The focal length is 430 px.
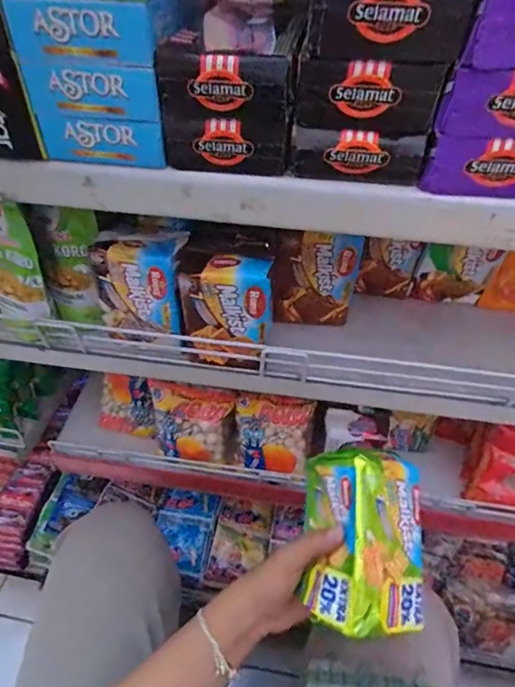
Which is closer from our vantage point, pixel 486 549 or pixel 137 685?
pixel 137 685

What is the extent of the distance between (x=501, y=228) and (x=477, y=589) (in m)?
0.63

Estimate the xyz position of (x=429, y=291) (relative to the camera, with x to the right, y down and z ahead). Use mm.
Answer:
(192, -59, 500)

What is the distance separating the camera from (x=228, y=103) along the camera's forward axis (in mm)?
253

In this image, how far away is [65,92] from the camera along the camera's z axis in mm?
259

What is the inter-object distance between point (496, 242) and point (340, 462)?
20.1 centimetres

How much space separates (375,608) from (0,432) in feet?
1.81

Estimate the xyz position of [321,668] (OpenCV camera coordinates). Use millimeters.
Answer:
(57, 295, 411)

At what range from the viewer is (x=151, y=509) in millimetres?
768

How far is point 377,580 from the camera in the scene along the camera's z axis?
335mm

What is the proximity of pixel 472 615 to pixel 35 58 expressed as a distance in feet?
2.66

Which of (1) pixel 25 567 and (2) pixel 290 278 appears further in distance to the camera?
(1) pixel 25 567

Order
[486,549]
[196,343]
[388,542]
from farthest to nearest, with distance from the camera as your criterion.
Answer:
1. [486,549]
2. [196,343]
3. [388,542]

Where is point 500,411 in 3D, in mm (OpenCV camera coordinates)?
(228, 63, 428)

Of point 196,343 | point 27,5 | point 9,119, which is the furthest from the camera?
point 196,343

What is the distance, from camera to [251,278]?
354 millimetres

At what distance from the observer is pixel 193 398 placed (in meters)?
0.56

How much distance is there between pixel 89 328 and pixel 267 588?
284mm

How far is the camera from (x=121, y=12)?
0.23 metres

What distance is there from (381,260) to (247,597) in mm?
355

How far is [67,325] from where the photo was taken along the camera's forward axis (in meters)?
0.41

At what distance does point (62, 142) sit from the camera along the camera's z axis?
28.3 centimetres

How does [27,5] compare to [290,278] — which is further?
[290,278]
